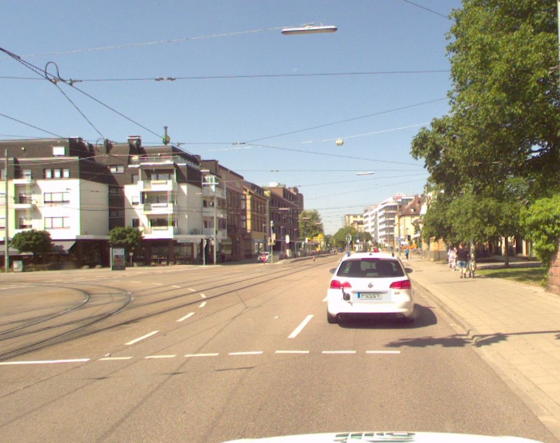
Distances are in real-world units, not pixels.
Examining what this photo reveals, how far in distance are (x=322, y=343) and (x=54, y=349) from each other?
4.55 metres

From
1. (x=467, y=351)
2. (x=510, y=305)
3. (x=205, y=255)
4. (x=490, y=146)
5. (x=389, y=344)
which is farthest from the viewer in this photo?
(x=205, y=255)

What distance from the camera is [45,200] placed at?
62.0 m

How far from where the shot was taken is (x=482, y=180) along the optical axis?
18.0 m

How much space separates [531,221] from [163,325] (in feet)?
31.2

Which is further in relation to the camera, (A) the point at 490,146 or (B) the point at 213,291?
(B) the point at 213,291

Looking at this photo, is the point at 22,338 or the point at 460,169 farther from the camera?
the point at 460,169

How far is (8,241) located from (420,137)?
1952 inches

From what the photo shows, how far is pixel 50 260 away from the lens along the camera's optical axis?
61.5m

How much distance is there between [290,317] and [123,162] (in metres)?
59.6

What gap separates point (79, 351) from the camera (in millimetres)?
8785

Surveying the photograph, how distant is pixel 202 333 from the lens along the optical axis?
32.1 feet

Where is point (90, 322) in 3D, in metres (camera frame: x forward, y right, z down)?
(12.87, -4.38, 2.43)

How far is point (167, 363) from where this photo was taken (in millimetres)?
7101

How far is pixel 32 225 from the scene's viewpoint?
61884 millimetres

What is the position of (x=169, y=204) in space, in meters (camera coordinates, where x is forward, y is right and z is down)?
(63.79, -12.59, -1.95)

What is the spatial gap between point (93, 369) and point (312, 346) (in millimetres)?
2994

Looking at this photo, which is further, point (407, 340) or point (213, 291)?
point (213, 291)

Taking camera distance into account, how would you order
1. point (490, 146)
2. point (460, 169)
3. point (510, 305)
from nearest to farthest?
1. point (510, 305)
2. point (490, 146)
3. point (460, 169)

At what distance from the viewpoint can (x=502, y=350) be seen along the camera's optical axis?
6.59 metres

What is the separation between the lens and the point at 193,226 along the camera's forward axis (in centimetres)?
6664

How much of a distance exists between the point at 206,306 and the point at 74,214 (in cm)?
5062

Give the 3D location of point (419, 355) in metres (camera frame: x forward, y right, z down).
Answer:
(6.64, 1.97, 1.84)
